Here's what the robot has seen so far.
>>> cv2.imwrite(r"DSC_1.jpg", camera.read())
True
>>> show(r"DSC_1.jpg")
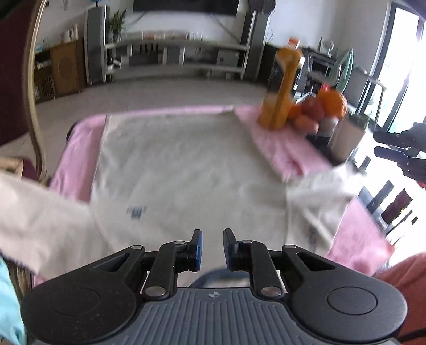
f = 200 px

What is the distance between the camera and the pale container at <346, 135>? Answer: around 48 cm
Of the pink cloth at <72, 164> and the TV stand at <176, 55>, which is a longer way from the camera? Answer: the TV stand
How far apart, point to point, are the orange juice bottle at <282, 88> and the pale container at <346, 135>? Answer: around 24 cm
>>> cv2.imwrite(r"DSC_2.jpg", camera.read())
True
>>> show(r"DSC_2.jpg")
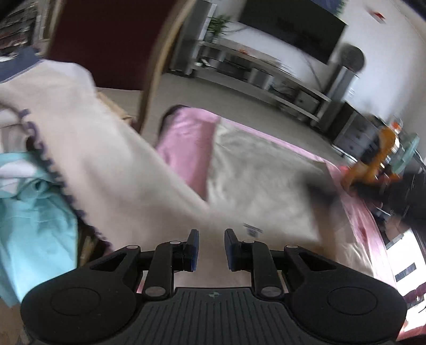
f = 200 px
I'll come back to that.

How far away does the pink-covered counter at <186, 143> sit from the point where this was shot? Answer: around 43 cm
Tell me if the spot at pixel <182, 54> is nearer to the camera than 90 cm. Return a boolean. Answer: false
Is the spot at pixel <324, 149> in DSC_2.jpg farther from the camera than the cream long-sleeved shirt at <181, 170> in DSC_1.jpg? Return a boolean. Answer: true
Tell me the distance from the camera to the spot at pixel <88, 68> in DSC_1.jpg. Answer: around 155 cm
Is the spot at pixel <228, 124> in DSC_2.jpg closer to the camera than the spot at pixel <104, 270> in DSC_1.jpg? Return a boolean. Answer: false
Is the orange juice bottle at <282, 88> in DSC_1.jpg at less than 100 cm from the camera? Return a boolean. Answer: true
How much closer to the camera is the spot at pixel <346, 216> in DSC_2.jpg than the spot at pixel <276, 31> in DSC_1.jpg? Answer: 144 cm
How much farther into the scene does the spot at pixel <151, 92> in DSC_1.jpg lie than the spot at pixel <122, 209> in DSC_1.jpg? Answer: around 137 cm
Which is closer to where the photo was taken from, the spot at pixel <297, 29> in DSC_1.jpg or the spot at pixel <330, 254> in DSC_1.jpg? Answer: the spot at pixel <330, 254> in DSC_1.jpg
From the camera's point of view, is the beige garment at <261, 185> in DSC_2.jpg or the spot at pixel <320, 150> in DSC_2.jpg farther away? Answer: the spot at pixel <320, 150> in DSC_2.jpg
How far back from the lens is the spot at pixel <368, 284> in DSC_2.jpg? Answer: around 5 cm
